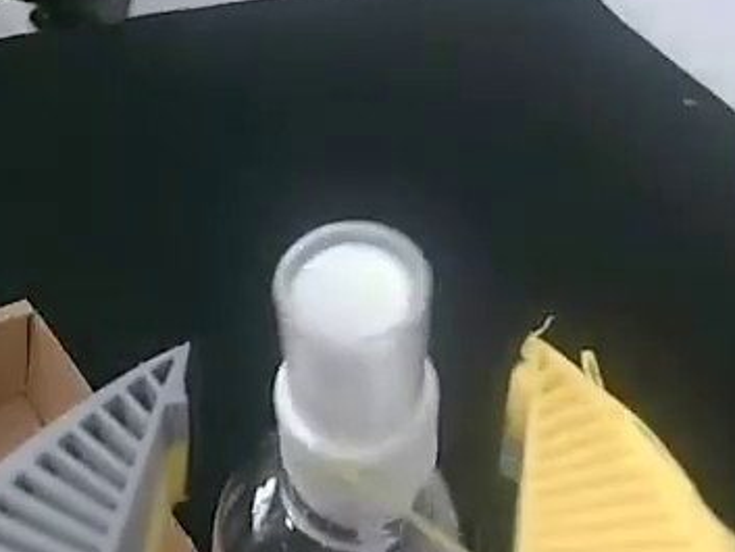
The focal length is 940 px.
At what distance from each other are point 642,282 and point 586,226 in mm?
45

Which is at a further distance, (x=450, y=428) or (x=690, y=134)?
(x=690, y=134)

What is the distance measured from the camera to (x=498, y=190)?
562mm

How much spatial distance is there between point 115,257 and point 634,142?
1.181 ft

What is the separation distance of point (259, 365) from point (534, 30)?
1.269 ft

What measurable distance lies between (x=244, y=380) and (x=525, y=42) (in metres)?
0.375

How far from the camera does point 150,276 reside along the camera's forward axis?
44.3 centimetres

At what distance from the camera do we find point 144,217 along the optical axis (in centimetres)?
46.7

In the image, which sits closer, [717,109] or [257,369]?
[257,369]

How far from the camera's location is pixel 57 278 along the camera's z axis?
0.428 m

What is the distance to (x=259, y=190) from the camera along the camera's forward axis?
503mm

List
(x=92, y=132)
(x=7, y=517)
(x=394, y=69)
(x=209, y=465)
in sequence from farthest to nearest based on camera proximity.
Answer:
(x=394, y=69)
(x=92, y=132)
(x=209, y=465)
(x=7, y=517)

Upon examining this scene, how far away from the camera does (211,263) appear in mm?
459

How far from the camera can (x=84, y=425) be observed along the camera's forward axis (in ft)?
0.344

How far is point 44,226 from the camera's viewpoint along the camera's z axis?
1.462 ft

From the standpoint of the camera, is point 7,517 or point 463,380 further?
point 463,380

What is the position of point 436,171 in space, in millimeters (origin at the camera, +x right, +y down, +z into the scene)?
(40, -61, 556)

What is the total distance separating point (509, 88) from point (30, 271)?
1.147ft

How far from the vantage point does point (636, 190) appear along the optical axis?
1.968 feet

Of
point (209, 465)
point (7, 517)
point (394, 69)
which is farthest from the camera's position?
point (394, 69)

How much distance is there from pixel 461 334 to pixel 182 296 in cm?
14.1

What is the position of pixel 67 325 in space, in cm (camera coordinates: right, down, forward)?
(-13.2, 2.2, 41.3)

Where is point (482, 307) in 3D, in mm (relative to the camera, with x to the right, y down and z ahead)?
(59, 16, 498)
